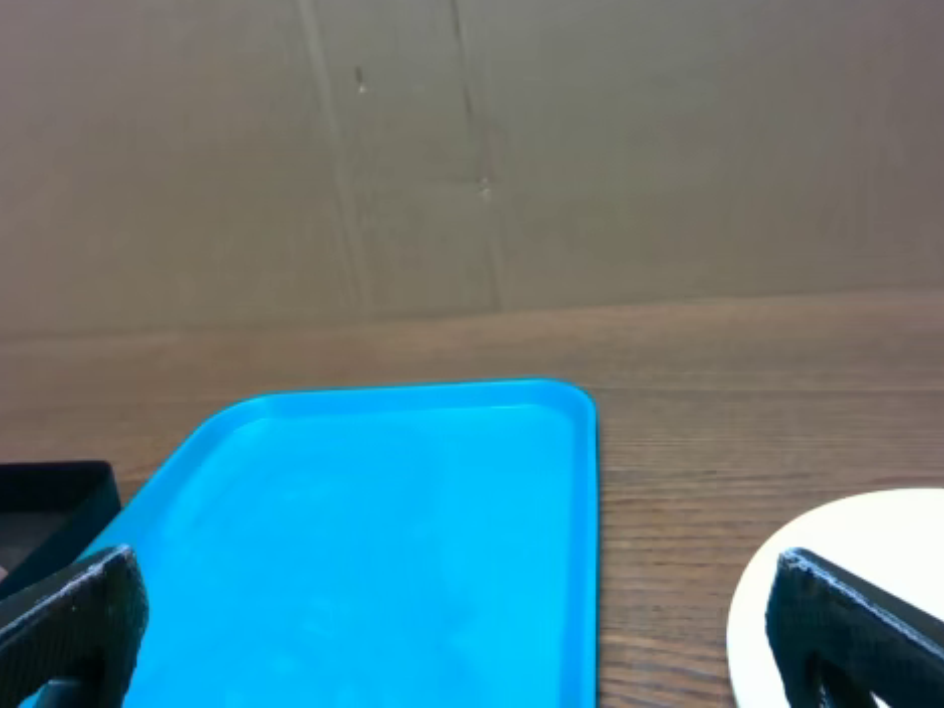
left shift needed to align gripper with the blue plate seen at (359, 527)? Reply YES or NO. YES
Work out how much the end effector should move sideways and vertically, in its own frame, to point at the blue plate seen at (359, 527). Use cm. The in-plane displacement from the gripper axis to the blue plate seen at (359, 527) amounts to 5.7 centimeters to the left and 18.7 centimeters down.
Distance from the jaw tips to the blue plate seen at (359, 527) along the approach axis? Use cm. The blue plate seen at (359, 527) is 23.2 centimeters ahead.
